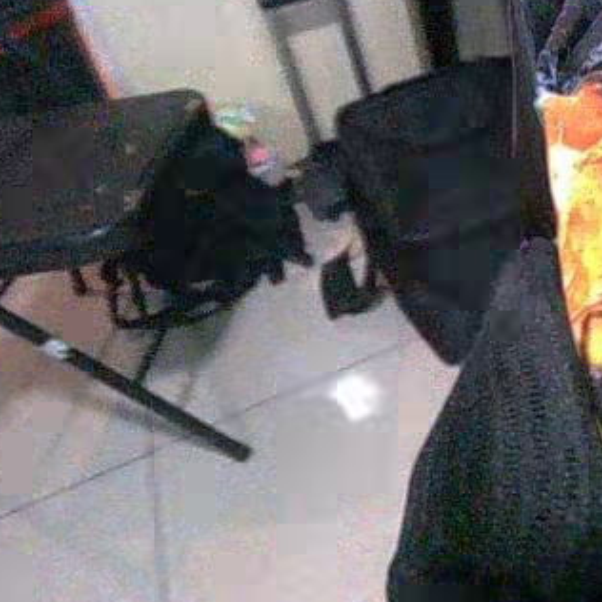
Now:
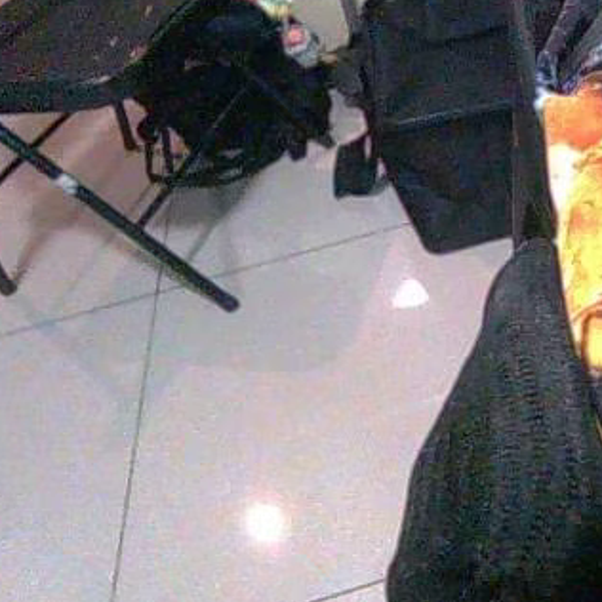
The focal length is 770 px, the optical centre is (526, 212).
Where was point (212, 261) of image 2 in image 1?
[208, 407]
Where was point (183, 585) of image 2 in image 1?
out of view
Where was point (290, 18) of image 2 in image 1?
[251, 137]
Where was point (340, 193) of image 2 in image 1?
[333, 313]
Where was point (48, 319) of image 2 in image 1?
[24, 502]
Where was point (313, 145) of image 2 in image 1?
[291, 266]
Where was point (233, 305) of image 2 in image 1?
[244, 453]
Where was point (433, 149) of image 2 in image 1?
[453, 260]
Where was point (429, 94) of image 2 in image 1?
[440, 204]
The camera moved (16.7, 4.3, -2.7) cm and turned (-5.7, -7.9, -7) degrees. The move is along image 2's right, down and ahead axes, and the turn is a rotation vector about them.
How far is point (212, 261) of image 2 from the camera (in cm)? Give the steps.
Same point in image 1: (208, 407)
Lens distortion: small
Corrected for the turn = (208, 407) rotated by (5.7, 7.9, 7) degrees = (315, 289)
Shift in x = 315 - 212 = 103 px
Pixels from centre = 315 - 526 = -211 px
Depth = (focal length * move right - pixels from centre * move ahead) / shift = (770 * 16.7 - (-211) * (-2.7)) / 103 = (12859 - 569.7) / 103 = 12289.3 / 103 = 119.3 cm
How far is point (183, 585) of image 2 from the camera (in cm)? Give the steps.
Same point in image 1: out of view, so can't triangulate
Estimated depth ~ 83.2 cm
